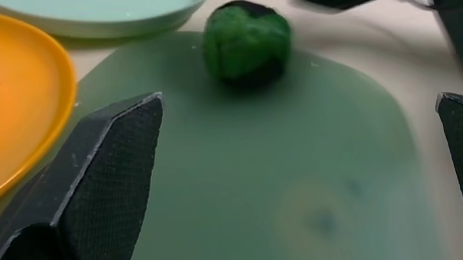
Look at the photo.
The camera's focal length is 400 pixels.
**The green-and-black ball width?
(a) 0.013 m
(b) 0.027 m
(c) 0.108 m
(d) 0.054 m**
(d)

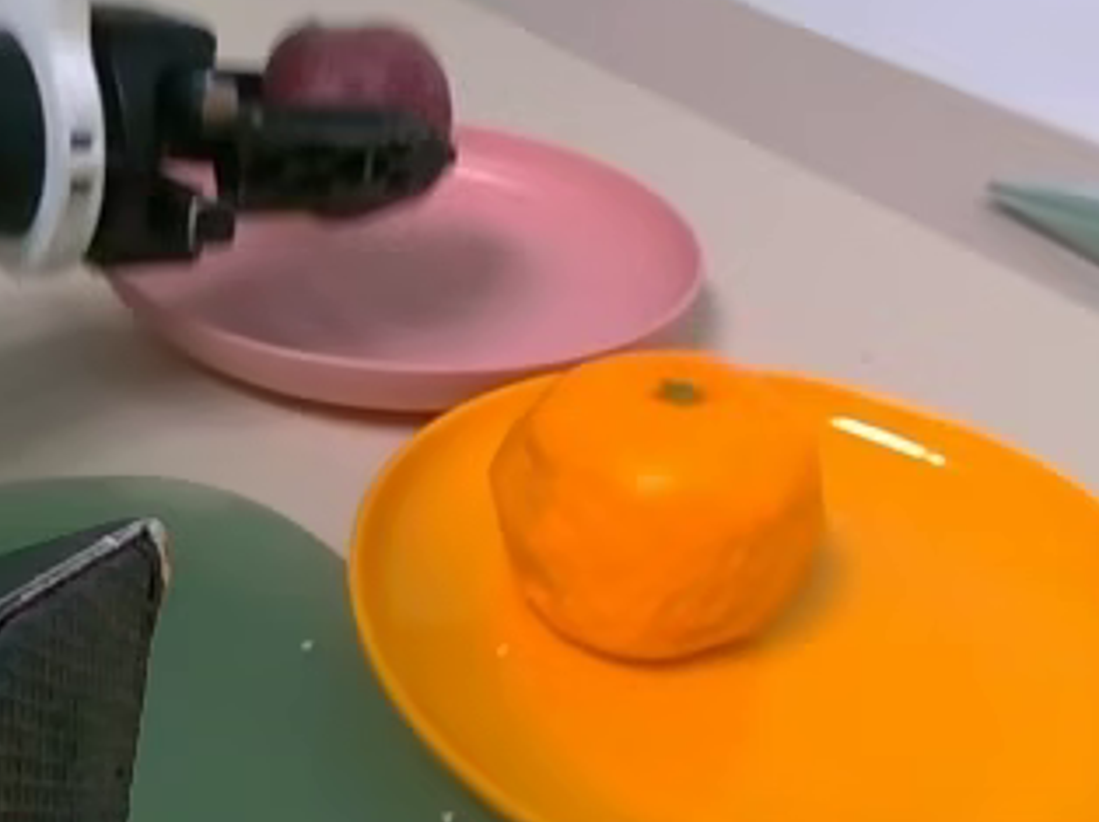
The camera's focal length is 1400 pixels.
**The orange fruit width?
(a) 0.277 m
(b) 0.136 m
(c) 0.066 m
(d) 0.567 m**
(c)

